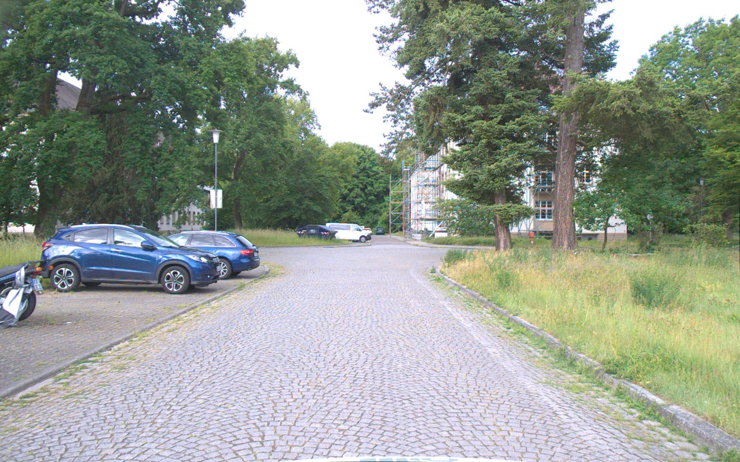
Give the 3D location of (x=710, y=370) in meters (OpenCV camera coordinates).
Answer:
(3.19, 1.31, 5.93)

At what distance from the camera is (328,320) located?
10.4 metres

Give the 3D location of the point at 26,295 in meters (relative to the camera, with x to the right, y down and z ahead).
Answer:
(-5.51, 1.02, 9.83)

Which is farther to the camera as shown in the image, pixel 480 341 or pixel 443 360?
pixel 480 341

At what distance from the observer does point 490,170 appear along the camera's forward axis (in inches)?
1017

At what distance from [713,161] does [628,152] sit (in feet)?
48.5

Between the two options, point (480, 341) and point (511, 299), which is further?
point (511, 299)

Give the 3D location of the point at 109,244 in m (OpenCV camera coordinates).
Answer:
(-6.42, 0.39, 14.99)

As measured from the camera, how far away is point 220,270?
1585 centimetres

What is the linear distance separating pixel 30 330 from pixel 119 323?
4.29 ft

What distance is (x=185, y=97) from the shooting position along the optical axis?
36.3 m

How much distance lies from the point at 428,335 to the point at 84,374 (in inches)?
182

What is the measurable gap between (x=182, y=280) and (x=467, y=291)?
7105mm

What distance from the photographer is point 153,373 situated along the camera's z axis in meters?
6.72

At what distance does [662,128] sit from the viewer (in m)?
23.0

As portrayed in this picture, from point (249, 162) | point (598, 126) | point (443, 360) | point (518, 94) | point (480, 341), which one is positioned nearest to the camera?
point (443, 360)

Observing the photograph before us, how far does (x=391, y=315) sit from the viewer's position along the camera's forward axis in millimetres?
11236

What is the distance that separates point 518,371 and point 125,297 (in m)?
10.4

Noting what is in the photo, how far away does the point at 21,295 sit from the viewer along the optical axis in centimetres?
981

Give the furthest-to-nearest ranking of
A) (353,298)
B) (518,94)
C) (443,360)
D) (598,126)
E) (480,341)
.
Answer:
(518,94), (598,126), (353,298), (480,341), (443,360)

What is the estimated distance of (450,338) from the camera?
30.4 ft

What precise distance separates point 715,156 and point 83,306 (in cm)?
3121

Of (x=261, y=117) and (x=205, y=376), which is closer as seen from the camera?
(x=205, y=376)
